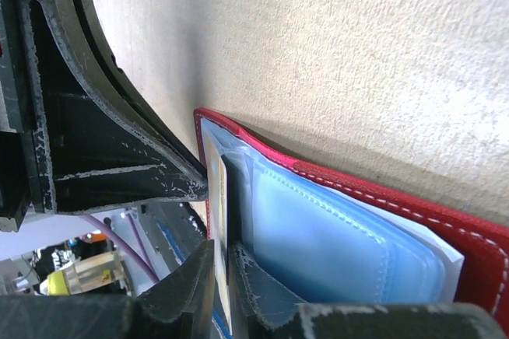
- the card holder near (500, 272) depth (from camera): 7 centimetres.
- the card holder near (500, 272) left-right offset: Right 6 centimetres.
